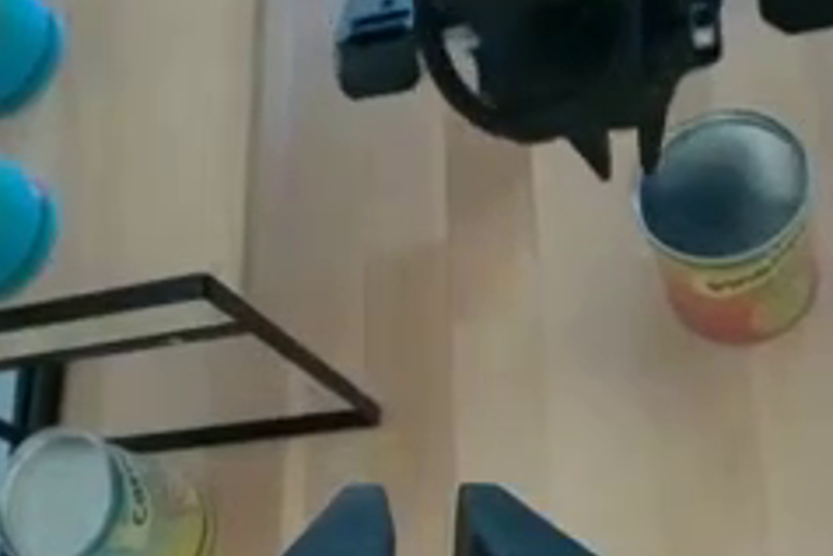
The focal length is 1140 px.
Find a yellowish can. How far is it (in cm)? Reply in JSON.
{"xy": [103, 519], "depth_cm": 52.0}
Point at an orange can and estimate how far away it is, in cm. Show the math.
Location: (726, 194)
Opposite edges: (646, 232), (807, 225)
Apparent size = √((807 − 646)² + (232 − 225)²) = 161 px
Physical size ≈ 5.9 cm
Depth = focal length × physical size ÷ apparent size = 1140 × 5.9 ÷ 161 = 41.8 cm
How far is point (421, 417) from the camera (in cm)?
57.3
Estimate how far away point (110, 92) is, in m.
0.535
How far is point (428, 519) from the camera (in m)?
0.553
